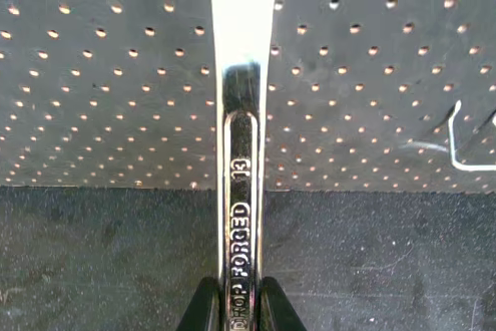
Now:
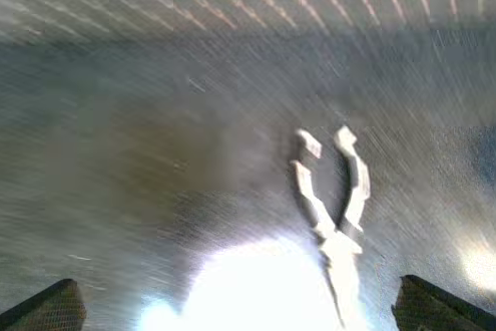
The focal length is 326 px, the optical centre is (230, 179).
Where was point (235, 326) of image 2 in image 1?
out of view
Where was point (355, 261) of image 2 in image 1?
out of view
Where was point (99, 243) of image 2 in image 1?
out of view
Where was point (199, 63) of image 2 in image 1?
[401, 234]
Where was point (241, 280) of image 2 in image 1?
out of view
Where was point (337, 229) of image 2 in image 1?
out of view
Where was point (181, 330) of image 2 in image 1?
out of view
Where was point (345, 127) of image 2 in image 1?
out of view
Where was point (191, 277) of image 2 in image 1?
out of view
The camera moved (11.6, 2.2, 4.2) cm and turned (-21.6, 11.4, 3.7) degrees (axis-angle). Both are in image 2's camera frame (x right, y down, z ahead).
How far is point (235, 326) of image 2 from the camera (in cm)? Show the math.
In image 1: out of view, so can't triangulate
Estimated depth ≈ 25.5 cm
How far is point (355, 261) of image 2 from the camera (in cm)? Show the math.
In image 1: out of view, so can't triangulate
Estimated depth ≈ 27.1 cm
